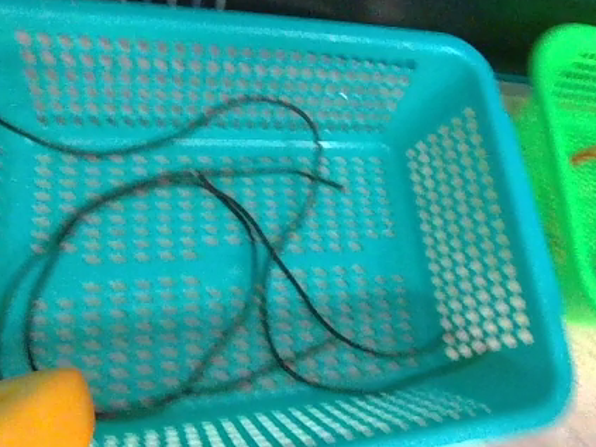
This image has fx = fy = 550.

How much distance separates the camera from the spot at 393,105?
0.414m
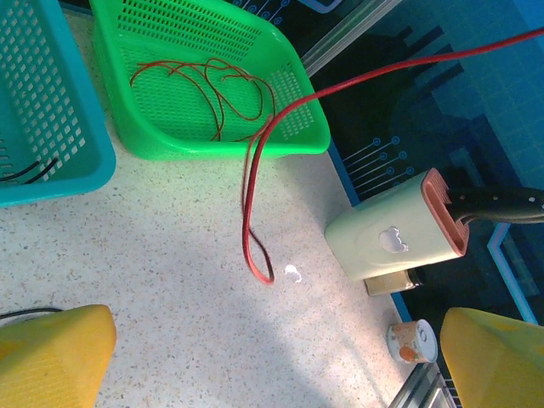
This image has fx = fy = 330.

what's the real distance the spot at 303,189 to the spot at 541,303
0.471m
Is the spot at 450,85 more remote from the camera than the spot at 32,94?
yes
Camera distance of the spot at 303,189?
0.637m
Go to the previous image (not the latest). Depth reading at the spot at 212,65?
0.356m
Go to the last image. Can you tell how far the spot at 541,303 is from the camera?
0.585m
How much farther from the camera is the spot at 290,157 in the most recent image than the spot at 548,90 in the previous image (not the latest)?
0.255m
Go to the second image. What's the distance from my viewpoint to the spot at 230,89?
0.595m
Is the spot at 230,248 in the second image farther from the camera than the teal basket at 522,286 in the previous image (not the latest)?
yes
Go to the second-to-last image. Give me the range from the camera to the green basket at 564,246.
0.364m
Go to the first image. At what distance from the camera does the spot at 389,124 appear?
0.432m
